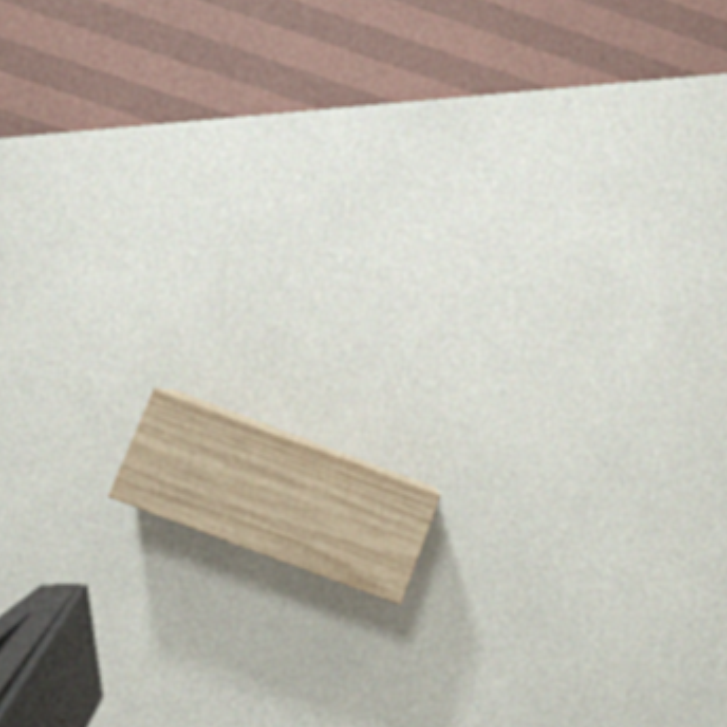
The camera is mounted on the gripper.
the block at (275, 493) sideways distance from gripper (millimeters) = 42 left
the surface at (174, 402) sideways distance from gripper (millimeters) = 71 left
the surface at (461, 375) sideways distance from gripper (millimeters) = 12 right
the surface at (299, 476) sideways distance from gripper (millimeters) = 36 left
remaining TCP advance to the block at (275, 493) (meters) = 0.133
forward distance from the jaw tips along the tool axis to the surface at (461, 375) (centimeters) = 17.3
